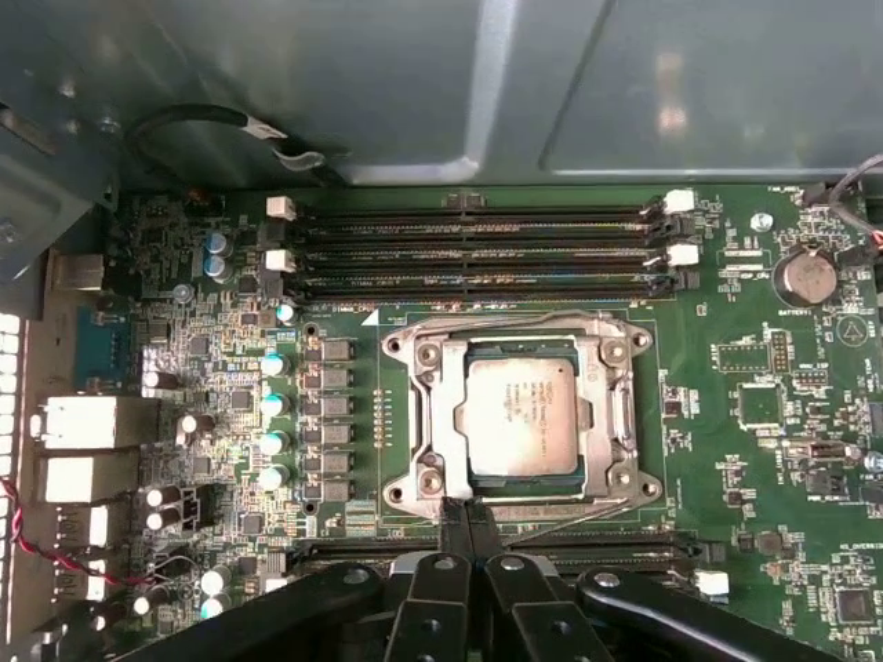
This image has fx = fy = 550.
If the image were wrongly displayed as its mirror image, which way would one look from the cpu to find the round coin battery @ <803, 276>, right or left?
left

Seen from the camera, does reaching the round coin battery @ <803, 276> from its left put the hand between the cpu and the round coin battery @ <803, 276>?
yes

